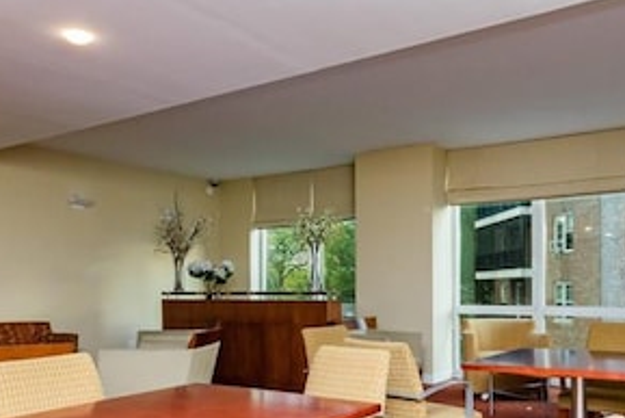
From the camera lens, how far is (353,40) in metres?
3.50

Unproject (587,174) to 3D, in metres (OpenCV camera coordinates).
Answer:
(2.71, -0.32, 6.28)

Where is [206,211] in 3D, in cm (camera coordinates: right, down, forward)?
(-150, 7, 918)

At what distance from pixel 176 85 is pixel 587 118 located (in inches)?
145

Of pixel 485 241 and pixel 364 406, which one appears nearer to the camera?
pixel 364 406

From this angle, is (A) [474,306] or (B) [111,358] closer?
(B) [111,358]

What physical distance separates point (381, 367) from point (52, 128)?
13.0ft

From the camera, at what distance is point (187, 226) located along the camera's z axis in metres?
8.77

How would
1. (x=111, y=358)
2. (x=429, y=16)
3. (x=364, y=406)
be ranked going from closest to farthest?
(x=364, y=406)
(x=429, y=16)
(x=111, y=358)

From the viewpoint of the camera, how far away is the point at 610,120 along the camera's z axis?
19.3ft

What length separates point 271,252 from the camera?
9.05 metres

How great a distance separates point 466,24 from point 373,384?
1.85 metres

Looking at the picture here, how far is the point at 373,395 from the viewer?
2.54 m

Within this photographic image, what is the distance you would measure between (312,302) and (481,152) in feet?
8.17

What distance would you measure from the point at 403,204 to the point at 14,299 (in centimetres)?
443

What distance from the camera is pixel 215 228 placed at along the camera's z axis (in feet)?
30.4

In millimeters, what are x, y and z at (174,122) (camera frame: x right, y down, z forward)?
(-1297, -784, 6160)

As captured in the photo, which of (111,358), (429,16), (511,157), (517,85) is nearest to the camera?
(429,16)

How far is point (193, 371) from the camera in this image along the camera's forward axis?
4199 millimetres

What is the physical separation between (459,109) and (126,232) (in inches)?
183

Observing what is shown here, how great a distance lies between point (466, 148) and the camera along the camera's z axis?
7033mm

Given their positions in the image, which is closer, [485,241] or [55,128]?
[55,128]

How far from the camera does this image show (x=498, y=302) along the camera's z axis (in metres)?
7.02
